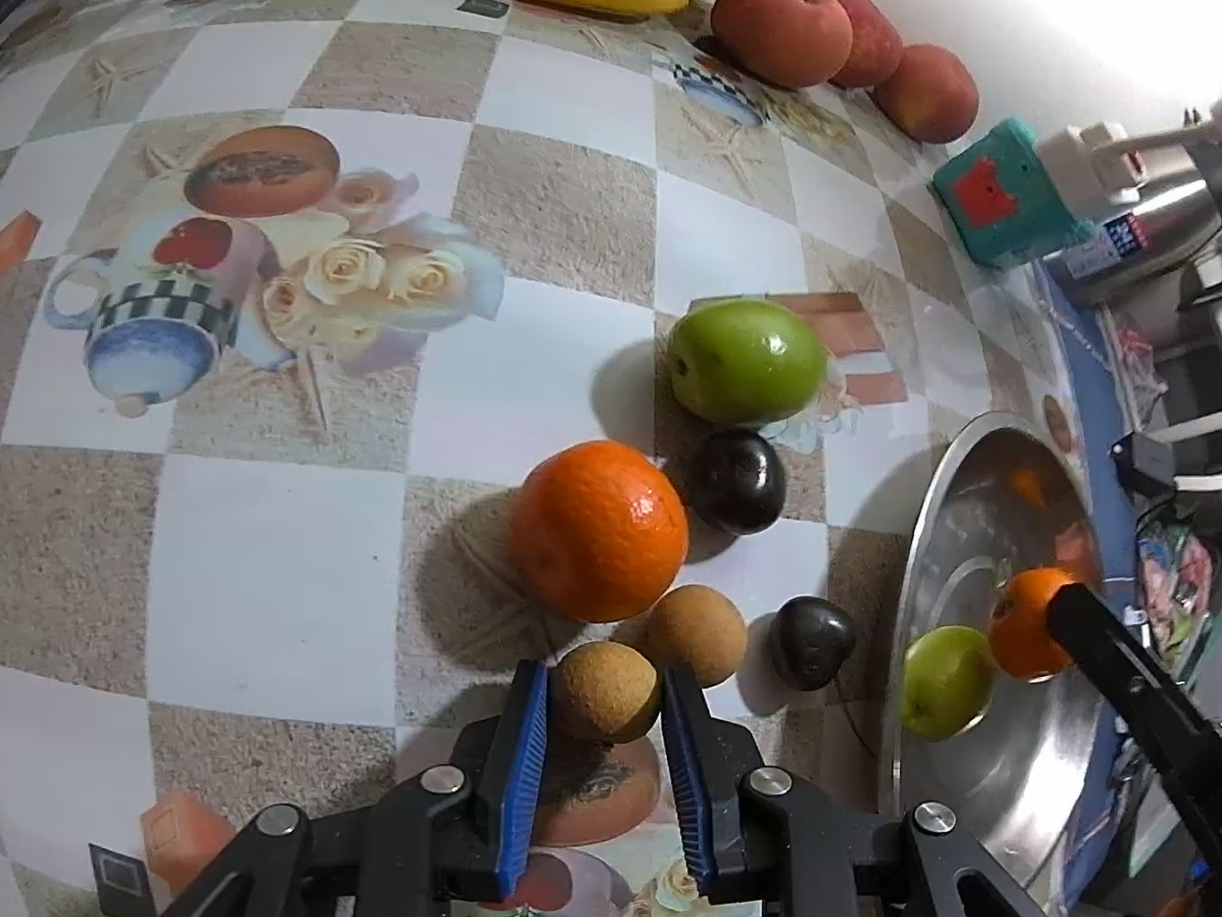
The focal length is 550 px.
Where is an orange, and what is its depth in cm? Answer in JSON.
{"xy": [596, 520], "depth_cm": 10.8}
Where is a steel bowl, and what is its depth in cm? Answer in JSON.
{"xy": [1004, 504], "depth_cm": 22.0}
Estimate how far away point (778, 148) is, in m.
0.20
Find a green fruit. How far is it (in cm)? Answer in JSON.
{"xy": [746, 363], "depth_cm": 13.3}
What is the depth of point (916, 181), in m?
0.25
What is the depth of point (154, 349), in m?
0.11
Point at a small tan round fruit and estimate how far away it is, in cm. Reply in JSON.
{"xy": [606, 686], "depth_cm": 11.3}
